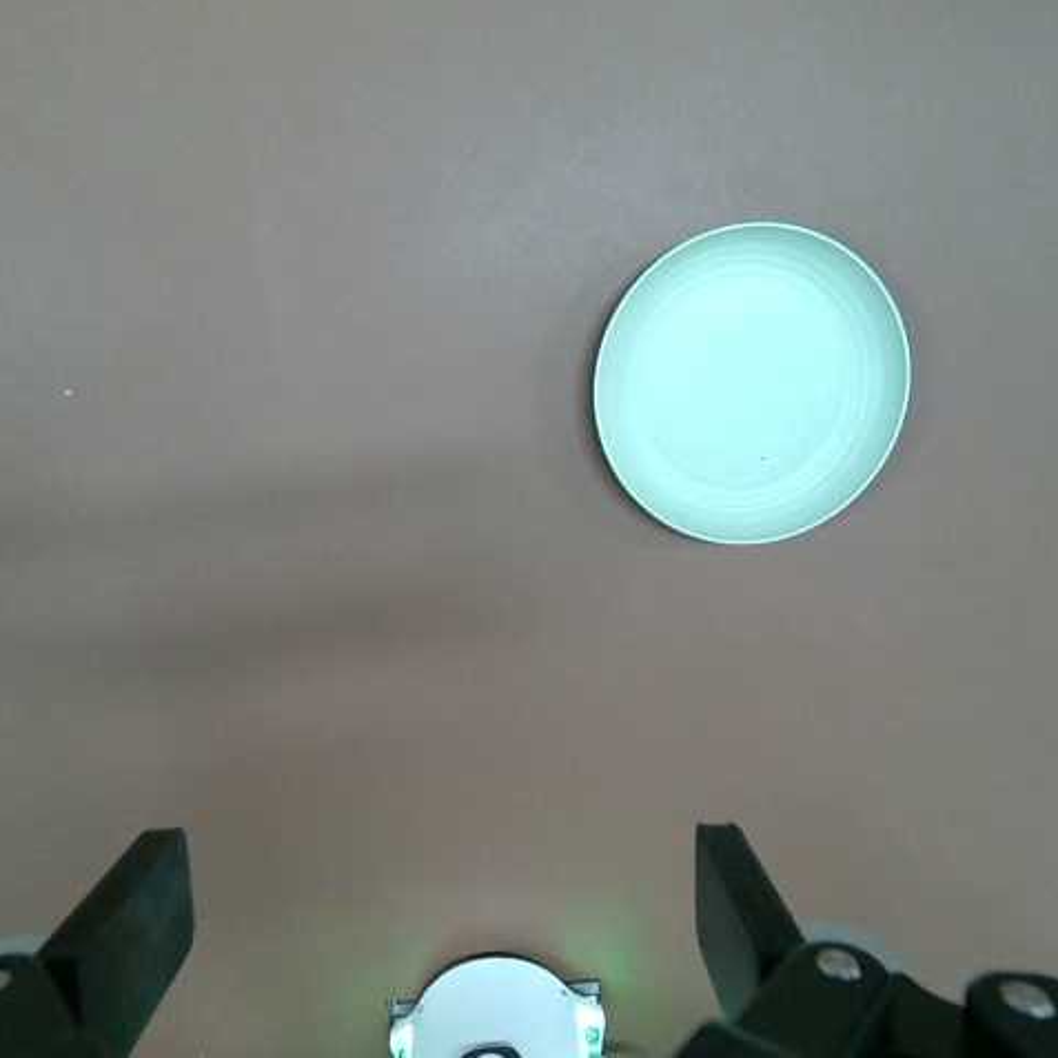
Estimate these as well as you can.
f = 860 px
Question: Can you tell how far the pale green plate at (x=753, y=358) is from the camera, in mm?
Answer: About 614 millimeters.

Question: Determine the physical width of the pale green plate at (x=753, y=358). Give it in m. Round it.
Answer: Something like 0.22 meters.

